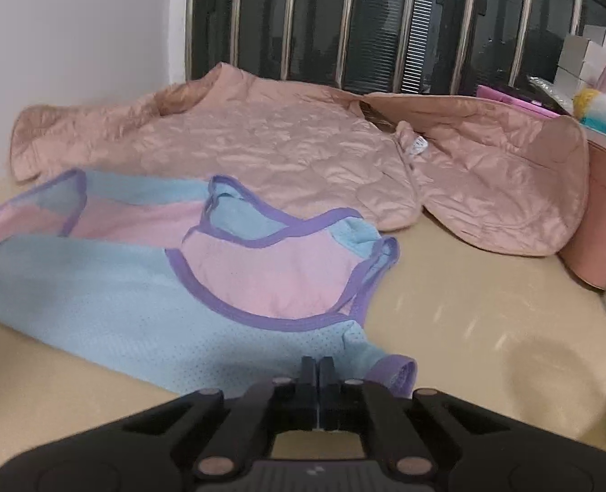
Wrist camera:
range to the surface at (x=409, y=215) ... 11.8 in.
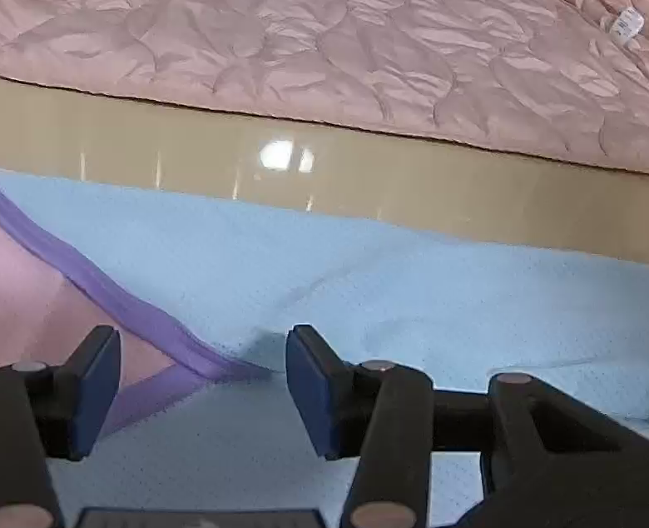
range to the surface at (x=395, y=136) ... 12.5 in.
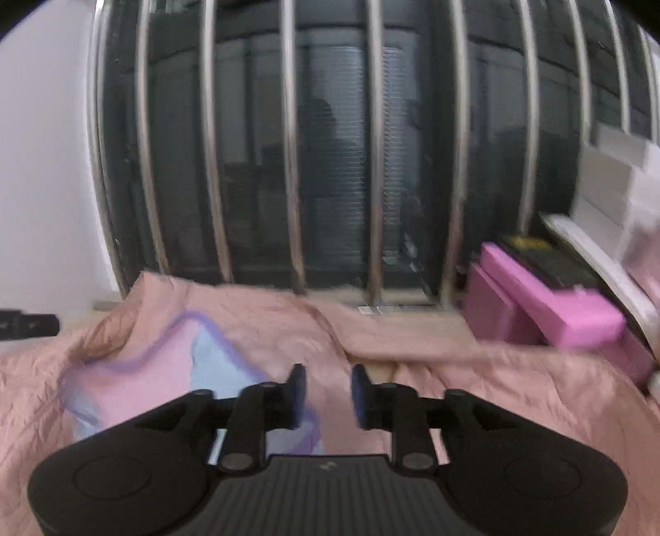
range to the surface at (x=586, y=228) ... 14.0 in.
